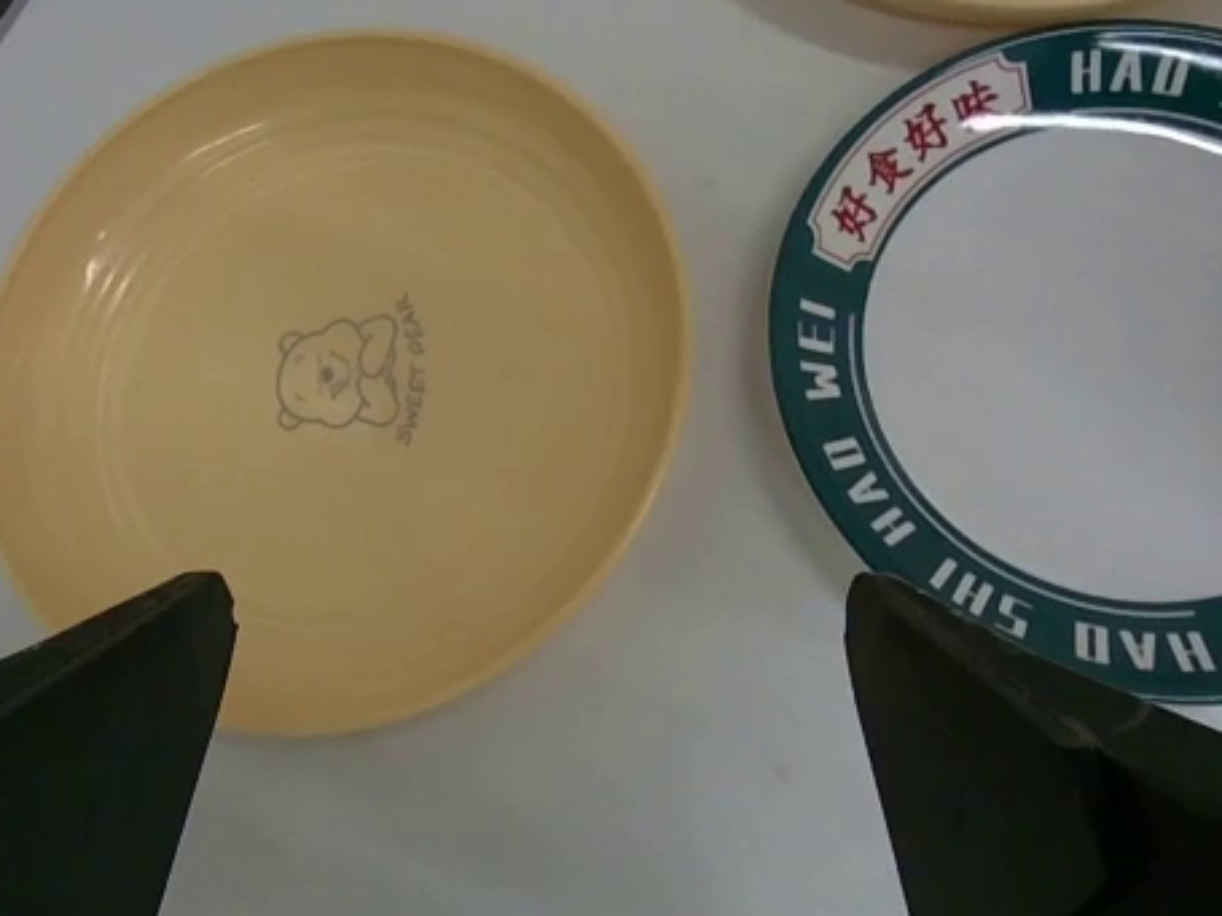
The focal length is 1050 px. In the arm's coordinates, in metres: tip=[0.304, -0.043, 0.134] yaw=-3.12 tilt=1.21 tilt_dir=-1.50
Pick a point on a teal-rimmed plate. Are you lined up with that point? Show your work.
Teal-rimmed plate: at (1140, 358)
Going straight down, the gripper lands at: (629, 697)
Error right in the picture: about 0.134 m
Error up in the picture: about 0.082 m
Picture right, in the arm's axes = (cos(yaw), sin(yaw)) = (cos(-3.12), sin(-3.12)) = (-1.000, -0.022)
Picture up, in the arm's axes = (-sin(yaw), cos(yaw)) = (0.022, -1.000)
Move = error right * picture right + error up * picture up = 0.134 * (-1.000, -0.022) + 0.082 * (0.022, -1.000) = (-0.132, -0.085) m
Goal = tip + move = (0.304, -0.043) + (-0.132, -0.085) = (0.172, -0.128) m
Distance to move = sqrt((-0.132)^2 + (-0.085)^2) = 0.157 m
Lined up (within 0.02 m)? 0.157 >= 0.02, so no
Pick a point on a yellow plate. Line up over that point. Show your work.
Yellow plate: at (334, 374)
Going straight down, the gripper lands at: (629, 697)
Error right in the picture: about -0.083 m
Error up in the picture: about 0.092 m
Picture right, in the arm's axes = (cos(yaw), sin(yaw)) = (cos(-3.12), sin(-3.12)) = (-1.000, -0.022)
Picture up, in the arm's axes = (-sin(yaw), cos(yaw)) = (0.022, -1.000)
Move = error right * picture right + error up * picture up = -0.083 * (-1.000, -0.022) + 0.092 * (0.022, -1.000) = (0.085, -0.090) m
Goal = tip + move = (0.304, -0.043) + (0.085, -0.090) = (0.389, -0.133) m
Distance to move = sqrt(0.085^2 + (-0.090)^2) = 0.124 m
Already lined up (within 0.02 m)? 0.124 >= 0.02, so no
